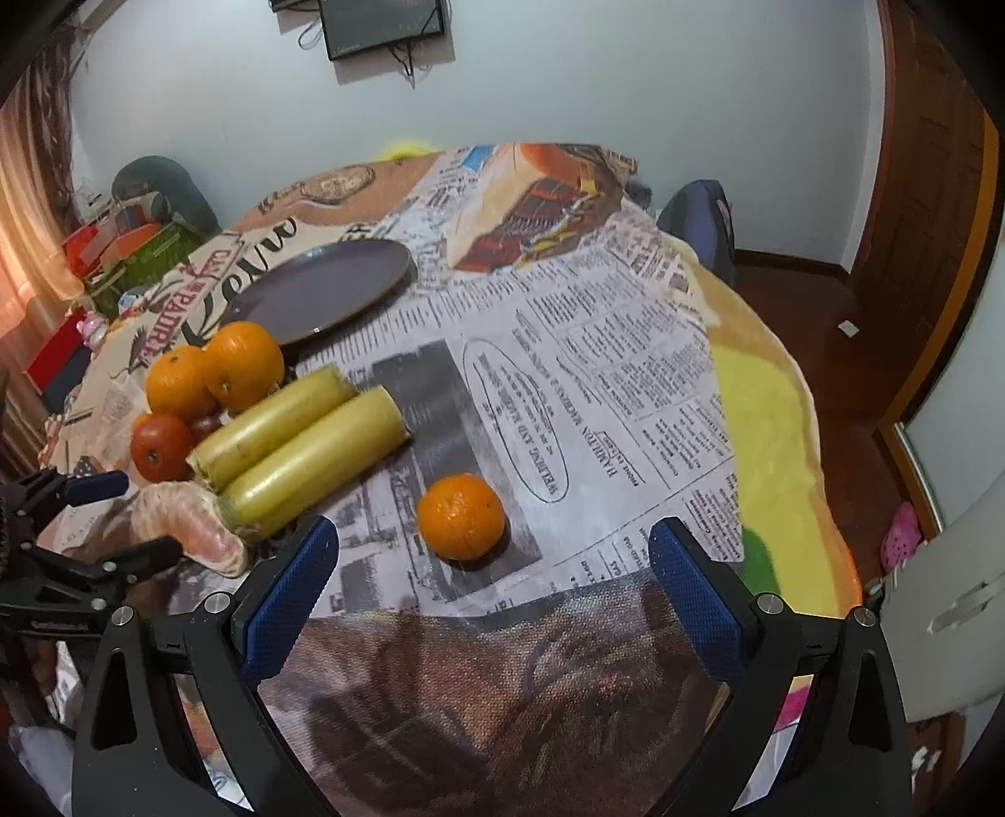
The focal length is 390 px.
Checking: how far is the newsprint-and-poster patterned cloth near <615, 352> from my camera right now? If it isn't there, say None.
24.1 centimeters
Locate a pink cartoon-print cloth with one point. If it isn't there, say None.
None
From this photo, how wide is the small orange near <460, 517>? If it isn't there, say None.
3.6 centimeters
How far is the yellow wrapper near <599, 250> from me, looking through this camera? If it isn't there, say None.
None
